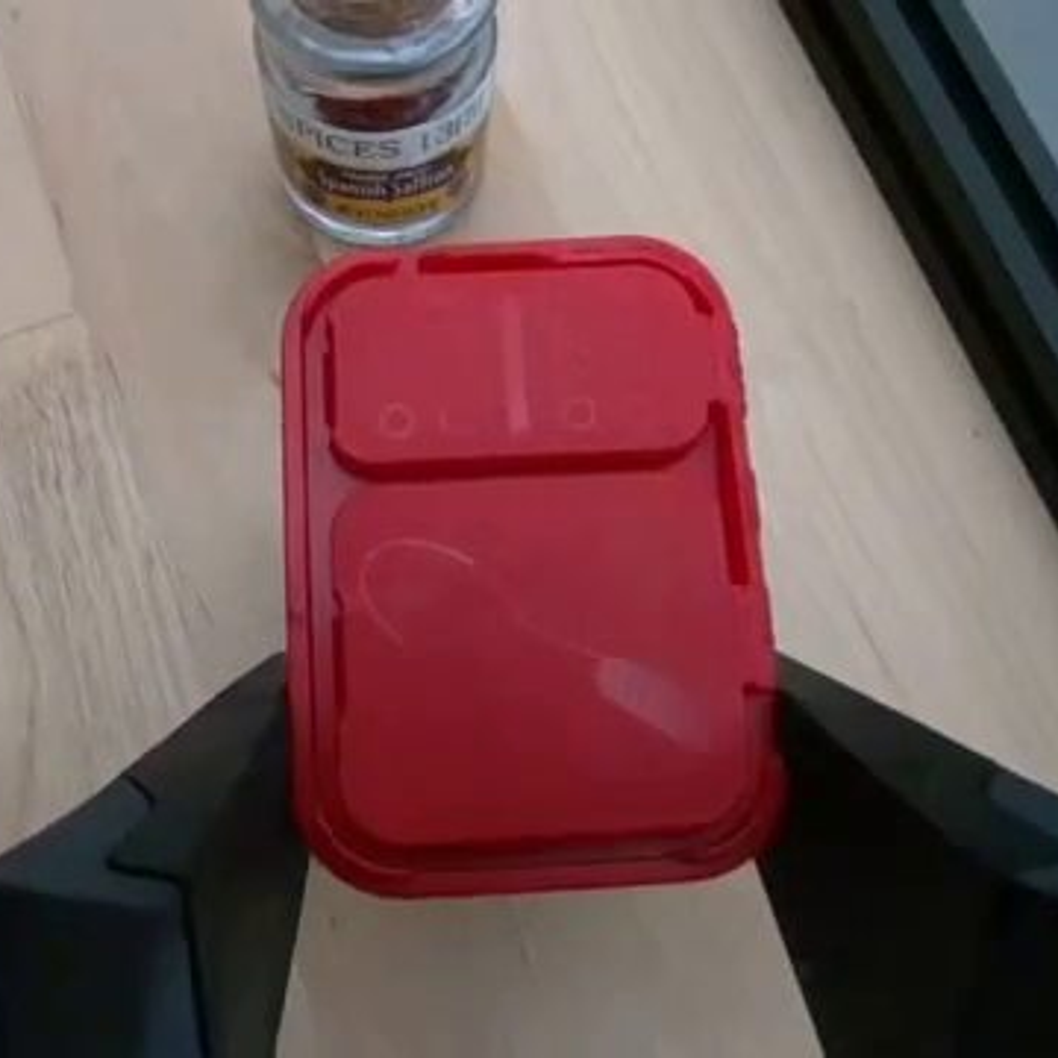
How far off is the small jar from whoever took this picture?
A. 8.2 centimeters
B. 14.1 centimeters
B.
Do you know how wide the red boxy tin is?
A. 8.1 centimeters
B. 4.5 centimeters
B.
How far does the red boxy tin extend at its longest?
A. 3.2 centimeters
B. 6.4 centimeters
B.
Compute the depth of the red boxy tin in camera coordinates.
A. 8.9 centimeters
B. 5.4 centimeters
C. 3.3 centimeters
A.
